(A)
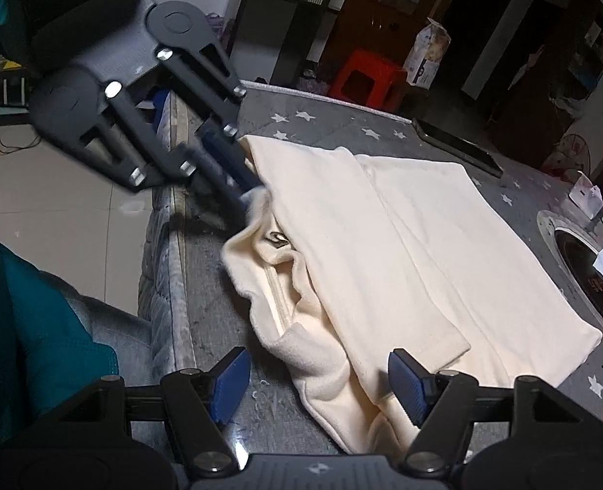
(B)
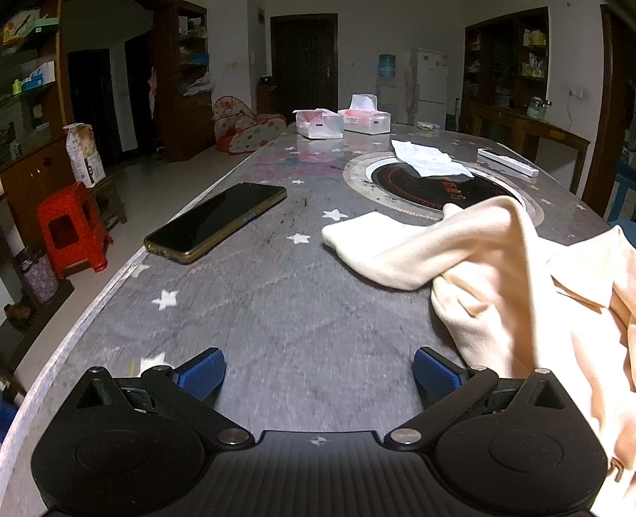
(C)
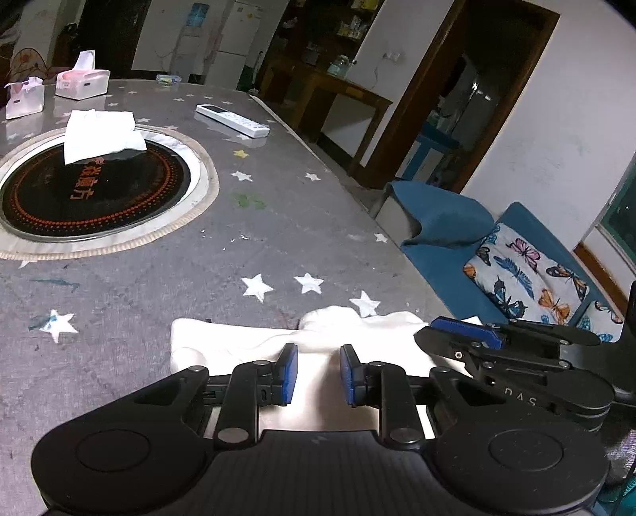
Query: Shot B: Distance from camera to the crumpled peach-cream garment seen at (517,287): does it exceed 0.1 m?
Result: Yep.
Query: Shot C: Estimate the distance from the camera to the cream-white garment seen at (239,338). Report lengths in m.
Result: 0.158 m.
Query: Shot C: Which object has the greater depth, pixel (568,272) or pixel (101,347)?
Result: Pixel (568,272).
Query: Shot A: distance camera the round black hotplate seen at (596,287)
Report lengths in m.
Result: 0.410 m.
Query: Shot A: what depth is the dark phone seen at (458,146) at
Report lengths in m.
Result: 0.527 m.
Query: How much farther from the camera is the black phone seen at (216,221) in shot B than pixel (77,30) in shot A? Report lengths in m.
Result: 0.134 m.
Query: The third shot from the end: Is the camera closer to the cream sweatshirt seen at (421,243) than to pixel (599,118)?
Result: Yep.
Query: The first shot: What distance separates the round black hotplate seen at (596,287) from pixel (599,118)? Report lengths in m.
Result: 4.129 m.
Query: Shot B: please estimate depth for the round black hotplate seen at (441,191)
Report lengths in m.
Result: 0.380 m.
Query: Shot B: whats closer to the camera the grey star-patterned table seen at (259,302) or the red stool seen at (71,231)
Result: The grey star-patterned table.
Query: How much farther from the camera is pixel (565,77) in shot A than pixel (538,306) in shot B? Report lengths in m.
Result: 2.652 m.
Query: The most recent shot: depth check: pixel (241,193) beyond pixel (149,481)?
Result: Yep.
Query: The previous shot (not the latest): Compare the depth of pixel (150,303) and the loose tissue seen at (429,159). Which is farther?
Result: The loose tissue seen at (429,159).
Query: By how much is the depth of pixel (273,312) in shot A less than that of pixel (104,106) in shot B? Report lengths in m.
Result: 2.809 m.
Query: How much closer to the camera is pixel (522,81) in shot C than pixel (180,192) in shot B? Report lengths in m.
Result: 1.074 m.
